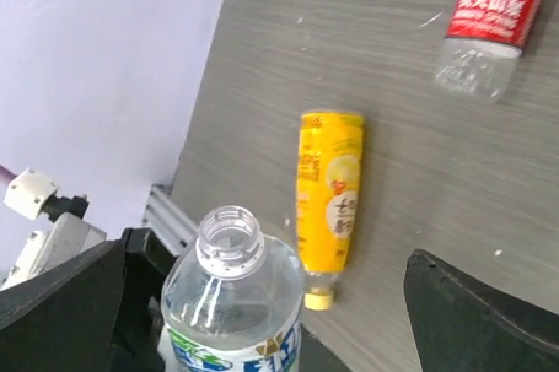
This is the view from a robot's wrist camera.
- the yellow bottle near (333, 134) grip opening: 65 millimeters
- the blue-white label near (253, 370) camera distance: 242 millimeters
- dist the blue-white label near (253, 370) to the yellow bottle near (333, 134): 305 millimeters
